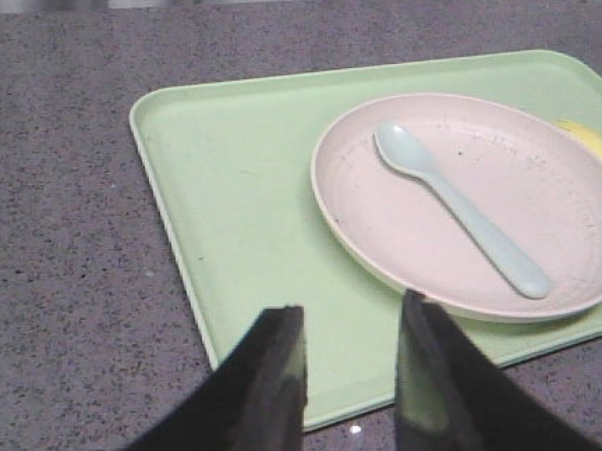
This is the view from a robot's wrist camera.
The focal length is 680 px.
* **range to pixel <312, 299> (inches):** 14.4
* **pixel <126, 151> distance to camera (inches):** 17.3
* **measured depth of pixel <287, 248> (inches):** 15.4
